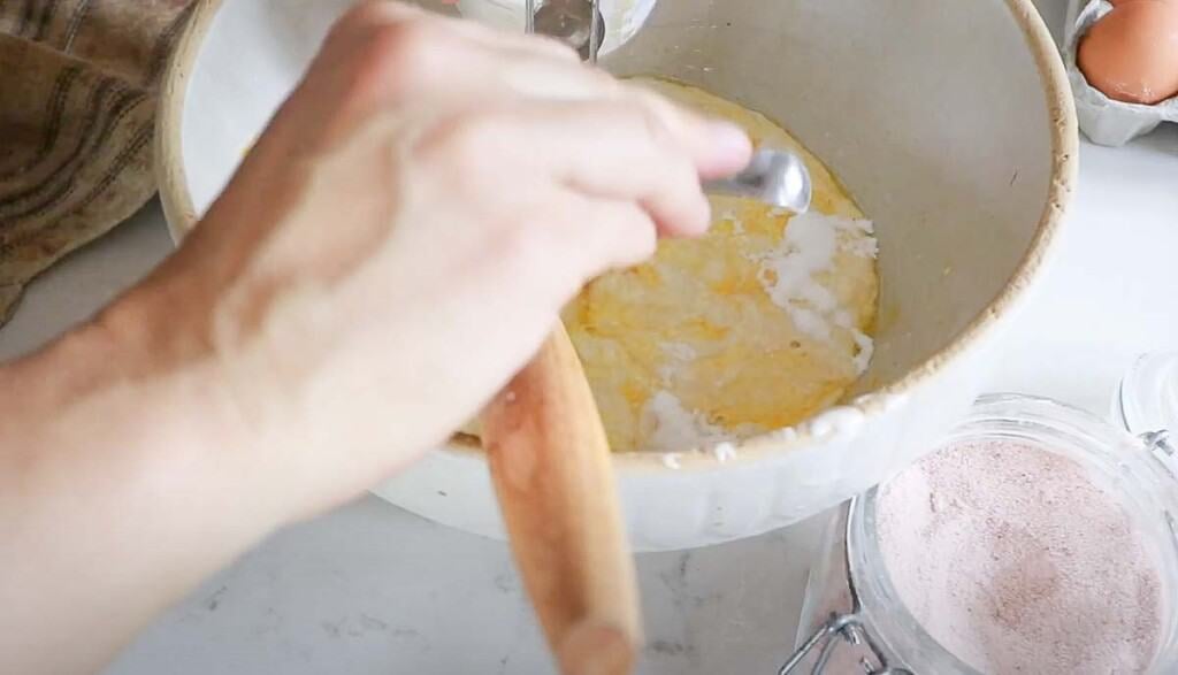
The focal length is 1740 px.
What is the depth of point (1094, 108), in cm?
81.1
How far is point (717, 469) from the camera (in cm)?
53.3
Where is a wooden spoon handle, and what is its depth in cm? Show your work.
Location: (565, 512)
Edge pixels: (536, 355), (602, 674)
Apparent size = √((602 - 536)² + (674 - 355)²) = 326 px
Real size ≈ 8.6 cm
Depth = focal length · real size / apparent size = 1740 · 8.6 / 326 = 45.9 cm
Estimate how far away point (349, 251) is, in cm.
44.9
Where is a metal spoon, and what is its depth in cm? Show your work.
Location: (770, 182)
Edge pixels: (705, 182), (810, 182)
Apparent size = 810 - 705 = 105 px
Real size ≈ 3.3 cm
Depth = focal length · real size / apparent size = 1740 · 3.3 / 105 = 54.7 cm
